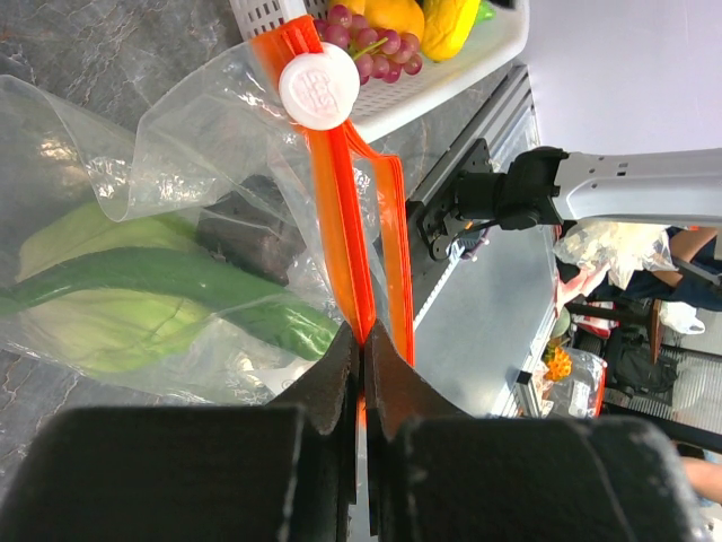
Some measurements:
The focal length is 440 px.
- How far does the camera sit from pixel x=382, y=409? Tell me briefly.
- I'd say 3.0 in.
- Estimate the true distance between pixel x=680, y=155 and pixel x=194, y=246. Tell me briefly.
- That's roughly 17.7 in.
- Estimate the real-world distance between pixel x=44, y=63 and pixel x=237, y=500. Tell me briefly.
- The distance is about 12.0 in.
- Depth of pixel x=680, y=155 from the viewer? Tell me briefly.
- Estimated at 16.6 in.
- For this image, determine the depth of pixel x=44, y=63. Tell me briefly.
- About 9.6 in.
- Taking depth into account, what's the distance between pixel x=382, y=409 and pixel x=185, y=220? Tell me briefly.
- I'd say 11.0 in.
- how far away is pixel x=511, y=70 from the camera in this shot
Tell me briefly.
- I'd estimate 28.5 in.
